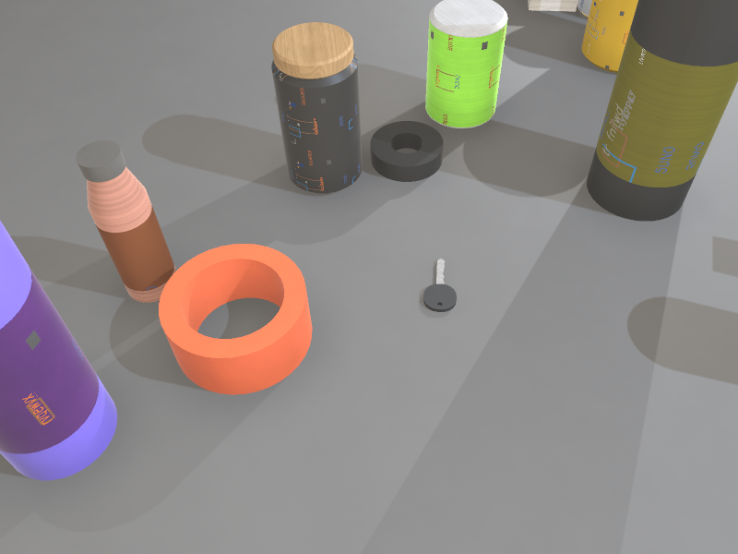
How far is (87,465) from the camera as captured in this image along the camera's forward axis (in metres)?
0.45

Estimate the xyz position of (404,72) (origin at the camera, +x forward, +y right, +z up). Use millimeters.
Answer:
(761, 41, 235)

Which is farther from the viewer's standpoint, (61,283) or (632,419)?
(61,283)

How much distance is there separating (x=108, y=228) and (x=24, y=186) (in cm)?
22.7

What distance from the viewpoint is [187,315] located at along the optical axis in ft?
1.65

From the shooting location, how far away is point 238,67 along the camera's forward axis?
2.549 feet

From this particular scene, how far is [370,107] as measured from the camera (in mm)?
718

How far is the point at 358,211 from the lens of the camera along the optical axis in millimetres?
612

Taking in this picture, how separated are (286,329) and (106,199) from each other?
15.6 centimetres

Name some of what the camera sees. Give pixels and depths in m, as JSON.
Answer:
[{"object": "jar", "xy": [318, 105], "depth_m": 0.548}, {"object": "bottle", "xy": [125, 221], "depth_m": 0.480}]

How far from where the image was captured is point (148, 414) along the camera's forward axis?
480 mm

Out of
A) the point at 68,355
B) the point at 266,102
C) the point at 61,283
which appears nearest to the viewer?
the point at 68,355

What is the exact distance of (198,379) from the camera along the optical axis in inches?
19.12

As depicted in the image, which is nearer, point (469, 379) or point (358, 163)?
point (469, 379)

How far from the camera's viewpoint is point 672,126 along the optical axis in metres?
0.52

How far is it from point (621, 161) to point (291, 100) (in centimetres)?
28.3

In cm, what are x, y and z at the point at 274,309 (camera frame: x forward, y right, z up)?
(54.0, -7.7, -2.7)

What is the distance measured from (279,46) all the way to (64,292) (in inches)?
10.75
